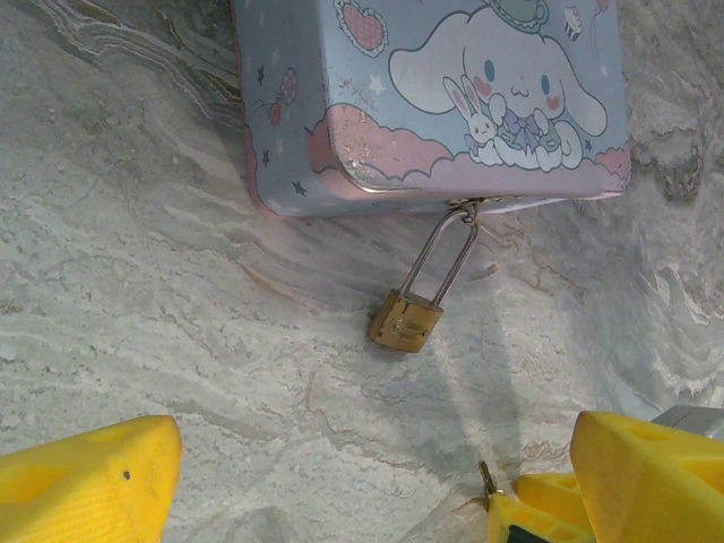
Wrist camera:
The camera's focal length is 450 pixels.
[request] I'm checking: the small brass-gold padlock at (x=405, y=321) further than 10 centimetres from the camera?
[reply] Yes.
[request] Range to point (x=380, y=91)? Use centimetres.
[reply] Point (x=380, y=91) sits about 13.5 centimetres away.
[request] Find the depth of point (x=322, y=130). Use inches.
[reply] Approximately 5.0 inches.
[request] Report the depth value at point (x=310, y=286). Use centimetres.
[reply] It's 20.0 centimetres away.
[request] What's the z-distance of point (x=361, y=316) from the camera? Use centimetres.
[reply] Roughly 21.5 centimetres.
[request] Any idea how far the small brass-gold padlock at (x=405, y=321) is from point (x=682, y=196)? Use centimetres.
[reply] Roughly 38.0 centimetres.
